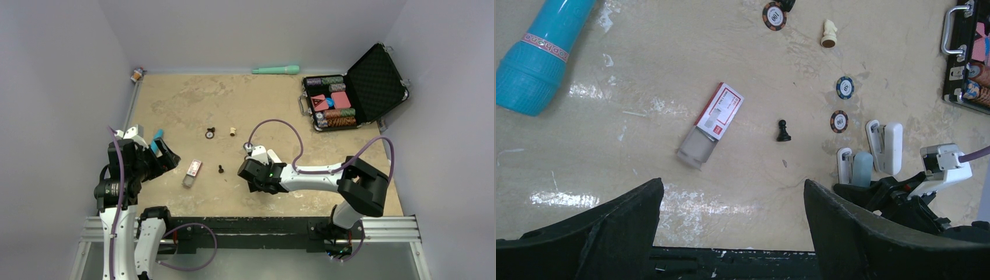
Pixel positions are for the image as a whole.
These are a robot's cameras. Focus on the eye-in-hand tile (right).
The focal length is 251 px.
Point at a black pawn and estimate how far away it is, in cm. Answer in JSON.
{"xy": [783, 131], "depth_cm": 37.7}
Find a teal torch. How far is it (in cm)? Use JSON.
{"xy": [537, 58], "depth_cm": 22.3}
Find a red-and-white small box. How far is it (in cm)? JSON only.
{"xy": [712, 120], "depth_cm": 32.3}
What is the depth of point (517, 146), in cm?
25.4
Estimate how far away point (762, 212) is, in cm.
38.6
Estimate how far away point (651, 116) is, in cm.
30.6
